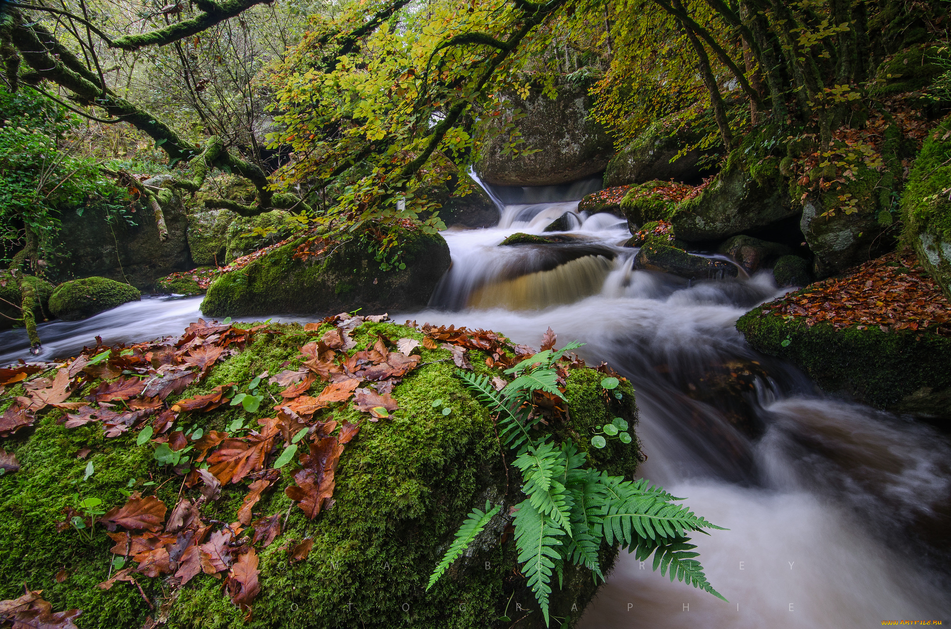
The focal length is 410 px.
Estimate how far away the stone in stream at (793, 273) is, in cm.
234.6
